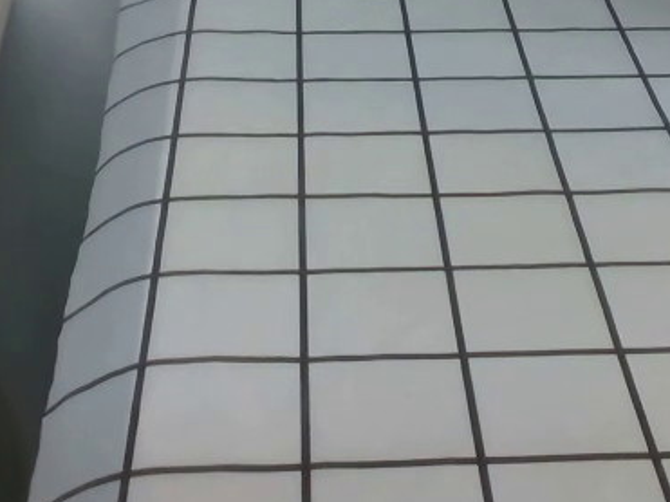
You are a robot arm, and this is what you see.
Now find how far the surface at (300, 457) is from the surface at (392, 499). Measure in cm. 3.0 cm
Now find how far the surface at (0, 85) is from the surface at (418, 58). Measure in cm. 28.3 cm
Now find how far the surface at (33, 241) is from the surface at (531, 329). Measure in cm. 45.3 cm
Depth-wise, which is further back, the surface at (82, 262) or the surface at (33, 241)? The surface at (33, 241)
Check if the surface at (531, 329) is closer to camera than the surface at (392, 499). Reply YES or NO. NO
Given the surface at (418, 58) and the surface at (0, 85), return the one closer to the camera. The surface at (418, 58)
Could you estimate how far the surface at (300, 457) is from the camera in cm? 31.5 cm
